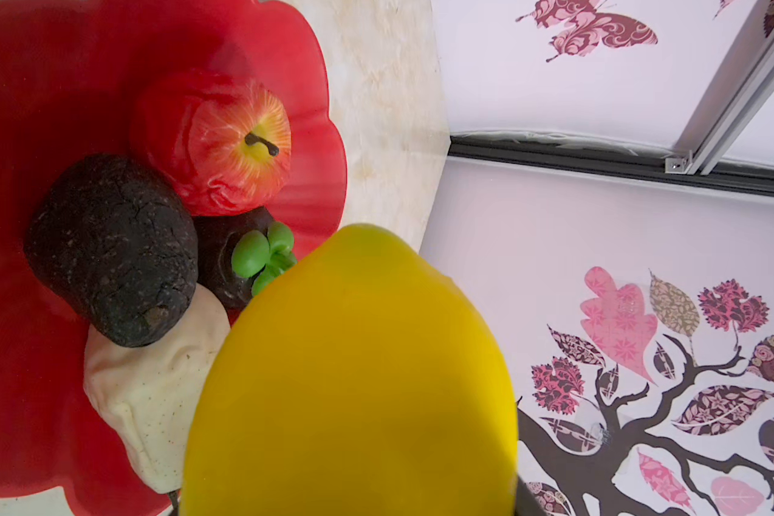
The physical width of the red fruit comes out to 7 centimetres.
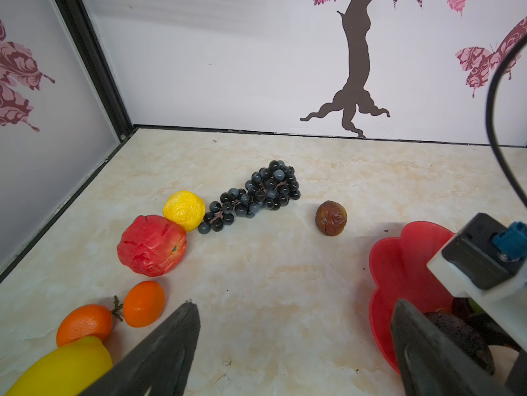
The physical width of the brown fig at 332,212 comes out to 5 centimetres.
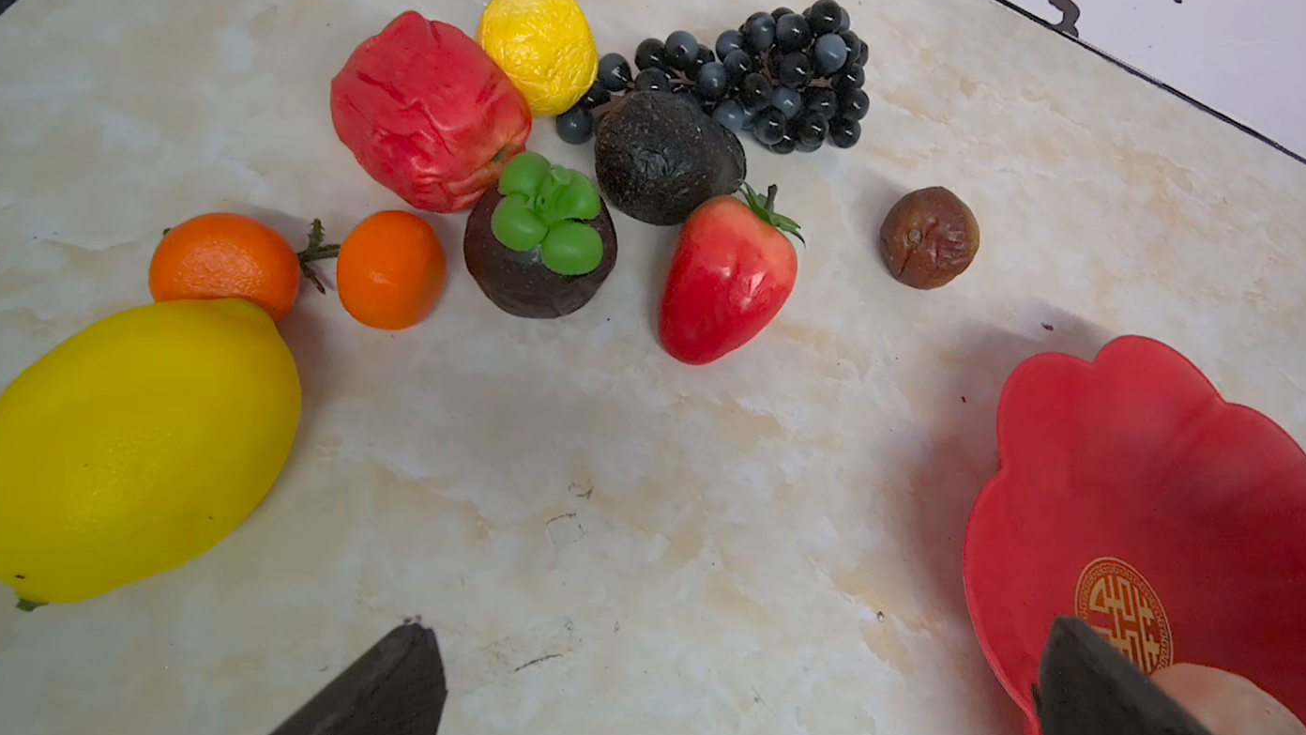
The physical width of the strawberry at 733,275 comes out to 6 centimetres.
